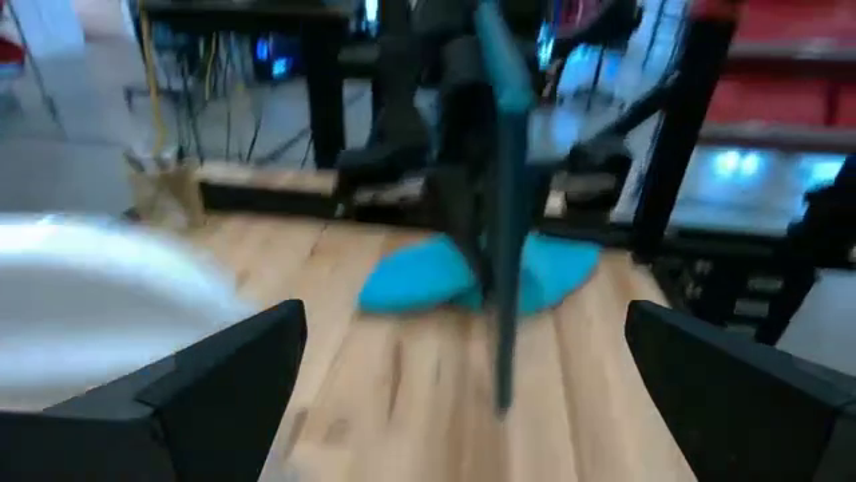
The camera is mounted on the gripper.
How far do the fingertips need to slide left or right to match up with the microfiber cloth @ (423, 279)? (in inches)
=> Estimate: 0.9 inches to the left.
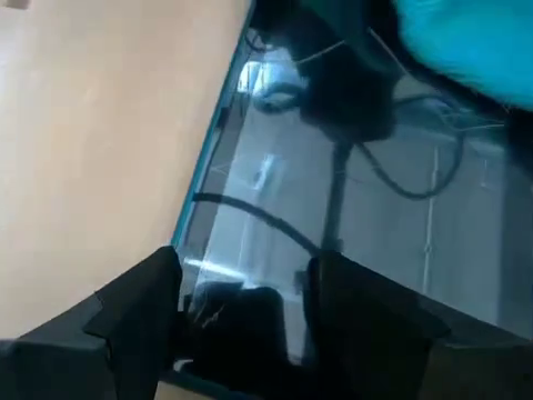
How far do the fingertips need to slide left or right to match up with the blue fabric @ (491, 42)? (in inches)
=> Estimate: 3.5 inches to the right.
